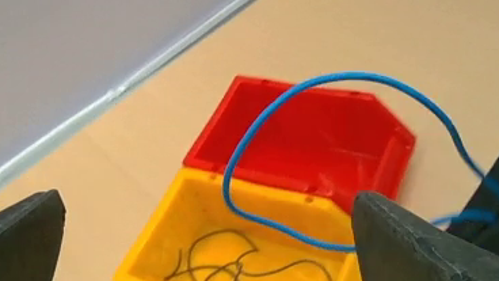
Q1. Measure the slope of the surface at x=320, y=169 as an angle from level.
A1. About 1 deg

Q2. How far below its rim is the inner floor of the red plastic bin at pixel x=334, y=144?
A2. About 7.7 centimetres

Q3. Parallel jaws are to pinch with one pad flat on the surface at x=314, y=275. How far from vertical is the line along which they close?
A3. About 4 deg

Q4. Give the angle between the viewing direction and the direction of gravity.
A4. About 43 deg

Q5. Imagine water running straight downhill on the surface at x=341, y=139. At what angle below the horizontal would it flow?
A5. About 86 deg

